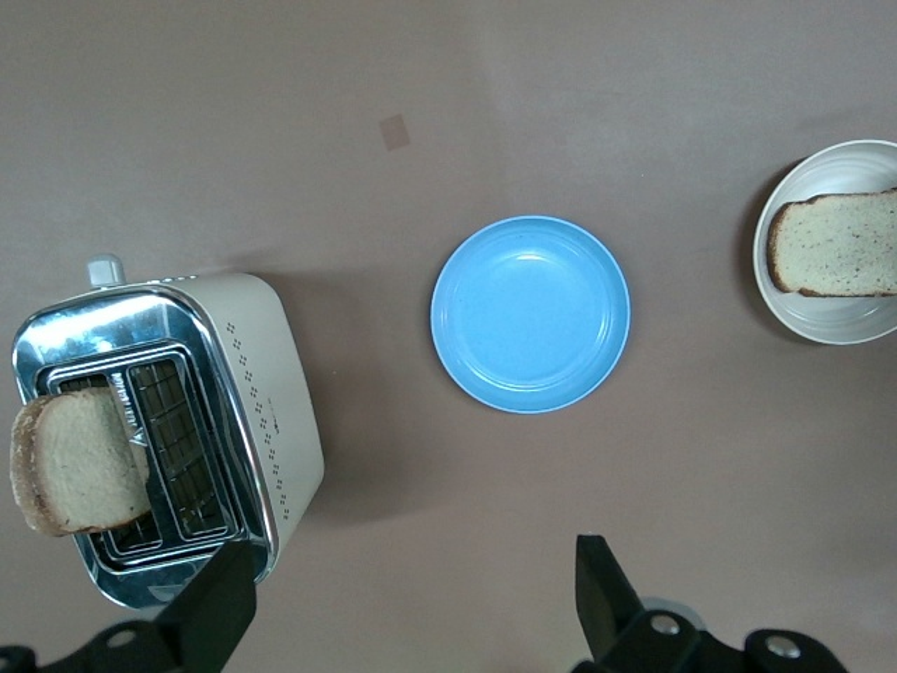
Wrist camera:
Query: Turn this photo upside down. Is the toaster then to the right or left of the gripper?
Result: Right
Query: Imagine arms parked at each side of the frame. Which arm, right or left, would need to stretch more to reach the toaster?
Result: Right
